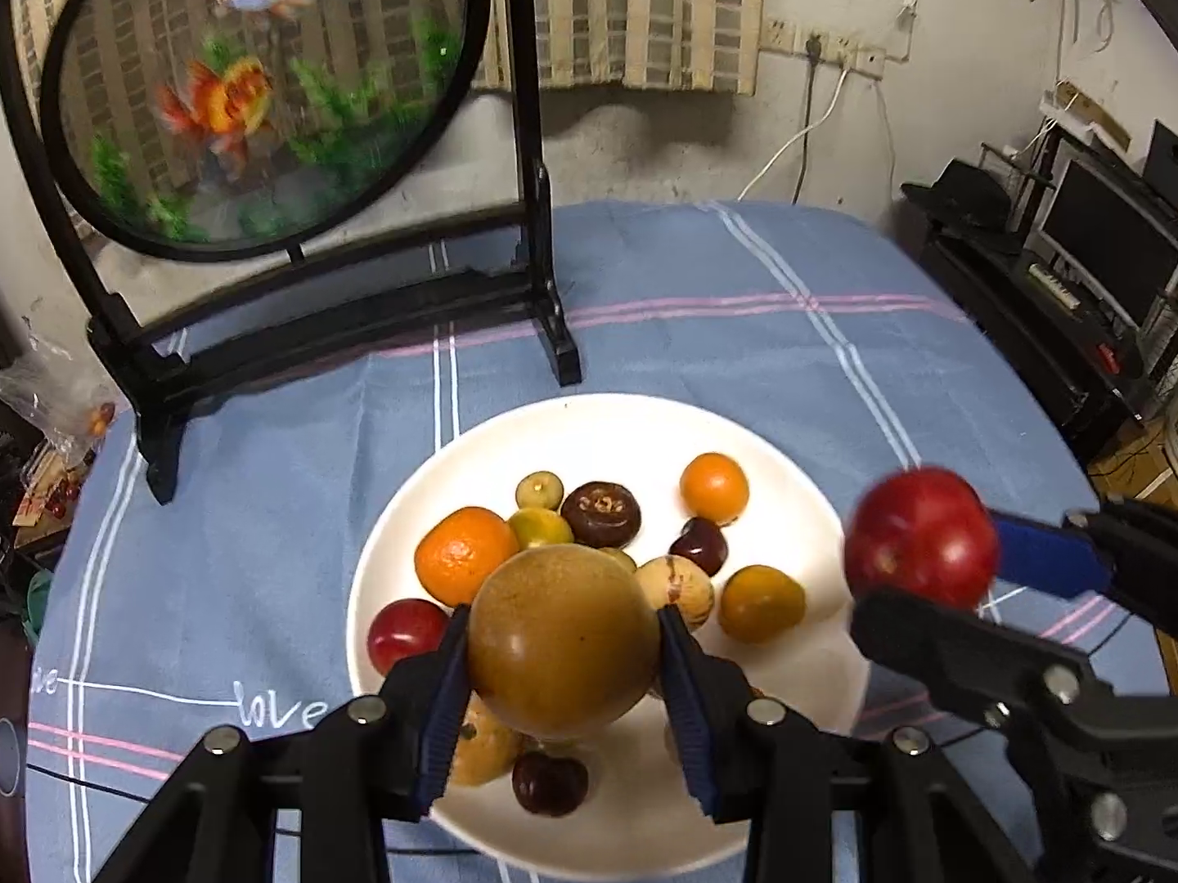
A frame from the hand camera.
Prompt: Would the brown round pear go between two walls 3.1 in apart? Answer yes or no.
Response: yes

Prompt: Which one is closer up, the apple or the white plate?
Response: the apple

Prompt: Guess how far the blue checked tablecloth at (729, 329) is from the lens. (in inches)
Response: 14.4 in

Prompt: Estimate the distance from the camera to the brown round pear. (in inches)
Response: 3.8 in

